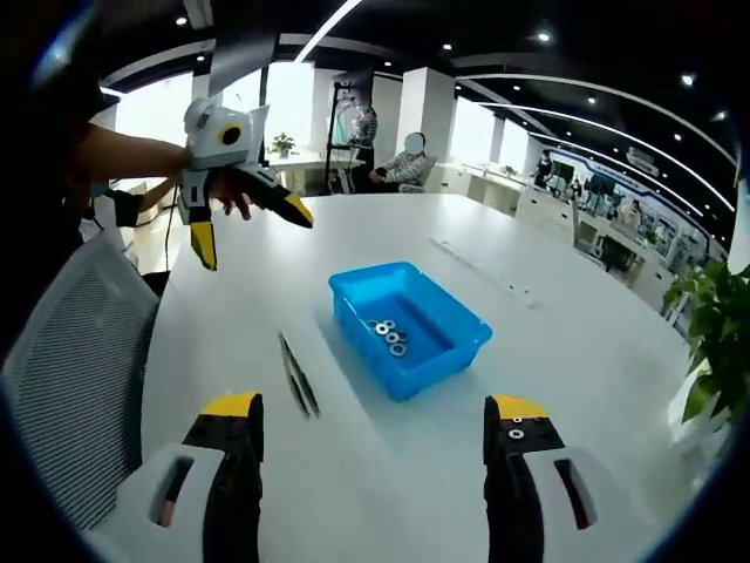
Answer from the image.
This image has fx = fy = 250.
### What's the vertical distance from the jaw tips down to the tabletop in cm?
9.1 cm.

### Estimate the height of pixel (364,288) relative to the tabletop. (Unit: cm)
2.7 cm.

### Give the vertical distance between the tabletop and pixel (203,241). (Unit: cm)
11.9 cm.

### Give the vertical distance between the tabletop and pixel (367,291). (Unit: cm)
2.1 cm.

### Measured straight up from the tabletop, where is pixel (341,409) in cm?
0.0 cm.

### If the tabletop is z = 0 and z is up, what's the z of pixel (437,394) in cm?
0.0 cm.

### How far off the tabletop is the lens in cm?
21.1 cm.

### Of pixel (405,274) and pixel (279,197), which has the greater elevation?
Pixel (279,197).

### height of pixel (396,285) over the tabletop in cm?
1.9 cm.

